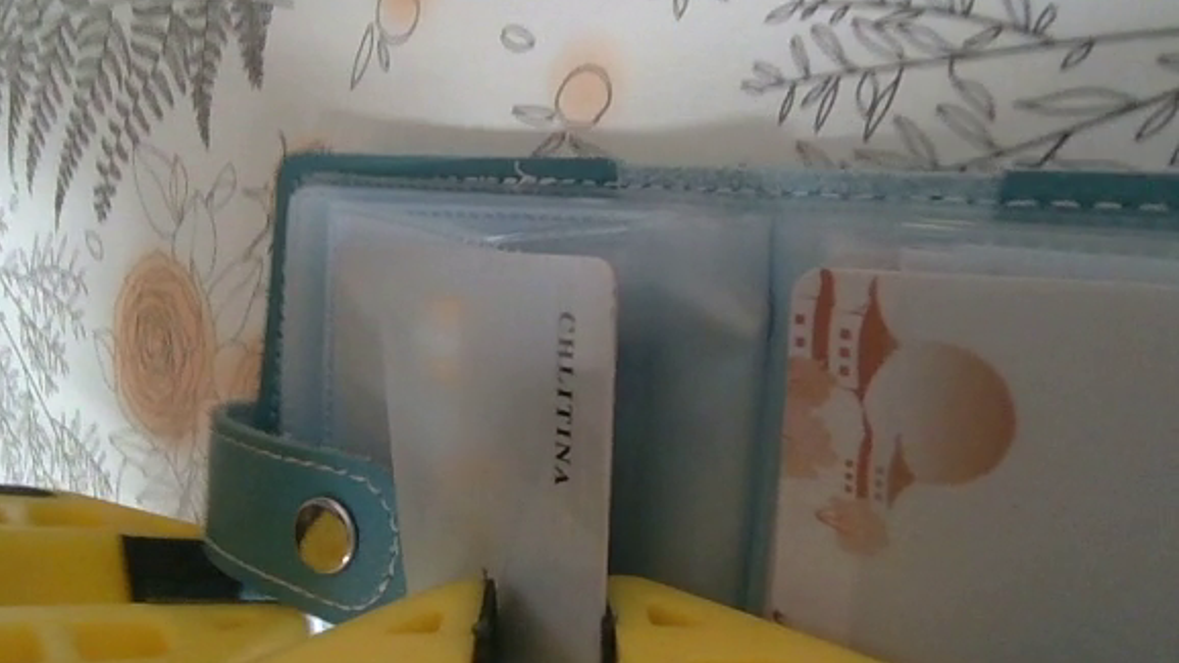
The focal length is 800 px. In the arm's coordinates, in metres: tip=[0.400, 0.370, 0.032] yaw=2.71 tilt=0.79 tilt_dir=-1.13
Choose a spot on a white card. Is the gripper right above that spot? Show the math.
White card: at (486, 415)
Where the gripper would land: (542, 615)
Error right in the image: about 0.000 m
Error up in the image: about 0.024 m
Image right, in the arm's axes = (cos(yaw), sin(yaw)) = (cos(2.71), sin(2.71)) = (-0.908, 0.418)
Image up, in the arm's axes = (-sin(yaw), cos(yaw)) = (-0.418, -0.908)
Move = error right * image right + error up * image up = 0.000 * (-0.908, 0.418) + 0.024 * (-0.418, -0.908) = (-0.010, -0.022) m
New position = tip + move = (0.400, 0.370) + (-0.010, -0.022) = (0.390, 0.348) m
Distance to move = sqrt((-0.010)^2 + (-0.022)^2) = 0.024 m
Lined up (within 0.02 m)? 0.024 >= 0.02, so no
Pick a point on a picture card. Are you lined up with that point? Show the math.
Picture card: at (955, 435)
Where the gripper would land: (542, 615)
Error right in the image: about 0.044 m
Error up in the image: about 0.024 m
Image right, in the arm's axes = (cos(yaw), sin(yaw)) = (cos(2.71), sin(2.71)) = (-0.908, 0.418)
Image up, in the arm's axes = (-sin(yaw), cos(yaw)) = (-0.418, -0.908)
Move = error right * image right + error up * image up = 0.044 * (-0.908, 0.418) + 0.024 * (-0.418, -0.908) = (-0.050, -0.003) m
New position = tip + move = (0.400, 0.370) + (-0.050, -0.003) = (0.350, 0.367) m
Distance to move = sqrt((-0.050)^2 + (-0.003)^2) = 0.050 m
Lined up (within 0.02 m)? 0.050 >= 0.02, so no
